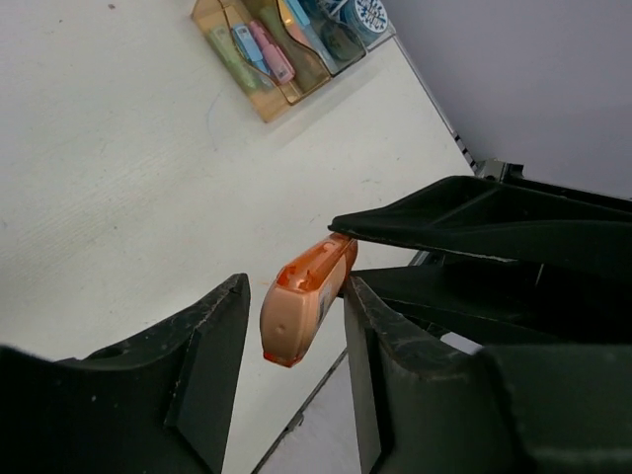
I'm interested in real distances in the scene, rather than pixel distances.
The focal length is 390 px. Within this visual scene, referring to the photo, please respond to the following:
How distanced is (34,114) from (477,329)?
16.25 inches

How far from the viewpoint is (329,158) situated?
1.772ft

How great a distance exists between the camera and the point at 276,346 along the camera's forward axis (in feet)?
0.322

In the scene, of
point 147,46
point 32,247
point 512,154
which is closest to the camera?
point 32,247

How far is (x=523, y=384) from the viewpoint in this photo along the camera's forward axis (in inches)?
1.27

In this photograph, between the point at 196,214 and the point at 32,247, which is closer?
the point at 32,247

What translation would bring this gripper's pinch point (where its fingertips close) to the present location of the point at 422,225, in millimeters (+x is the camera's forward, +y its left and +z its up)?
(4, -50, 23)

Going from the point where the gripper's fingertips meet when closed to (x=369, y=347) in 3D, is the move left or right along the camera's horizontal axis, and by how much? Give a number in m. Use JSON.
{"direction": "right", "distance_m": 0.019}

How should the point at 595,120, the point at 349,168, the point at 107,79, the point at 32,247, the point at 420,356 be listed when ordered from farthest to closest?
the point at 595,120
the point at 349,168
the point at 107,79
the point at 32,247
the point at 420,356

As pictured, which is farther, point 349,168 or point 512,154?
point 512,154

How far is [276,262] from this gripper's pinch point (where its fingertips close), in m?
0.327

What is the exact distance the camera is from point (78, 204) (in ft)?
1.209

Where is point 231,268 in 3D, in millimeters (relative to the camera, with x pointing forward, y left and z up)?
(443, 88, -31)

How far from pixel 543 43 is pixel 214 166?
0.525m

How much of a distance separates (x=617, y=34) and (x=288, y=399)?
0.648 meters

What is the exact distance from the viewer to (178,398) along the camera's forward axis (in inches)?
3.04

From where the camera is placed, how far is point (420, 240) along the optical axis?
14.9 cm

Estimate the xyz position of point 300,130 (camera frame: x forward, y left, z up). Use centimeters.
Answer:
(52.1, 1.1, 14.7)

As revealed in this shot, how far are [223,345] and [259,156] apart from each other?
39.2 cm

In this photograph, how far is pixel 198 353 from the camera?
0.295 ft

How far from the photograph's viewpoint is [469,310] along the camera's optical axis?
15.3 centimetres

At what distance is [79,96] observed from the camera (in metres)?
0.381

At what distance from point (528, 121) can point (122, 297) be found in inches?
26.89

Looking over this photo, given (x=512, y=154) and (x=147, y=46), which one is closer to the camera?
(x=147, y=46)

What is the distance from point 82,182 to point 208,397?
1.144ft

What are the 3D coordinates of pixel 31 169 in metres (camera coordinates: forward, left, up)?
(0.351, 0.254, 0.065)

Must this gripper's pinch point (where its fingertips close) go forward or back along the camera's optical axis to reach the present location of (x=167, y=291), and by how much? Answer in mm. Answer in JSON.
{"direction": "forward", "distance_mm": 252}
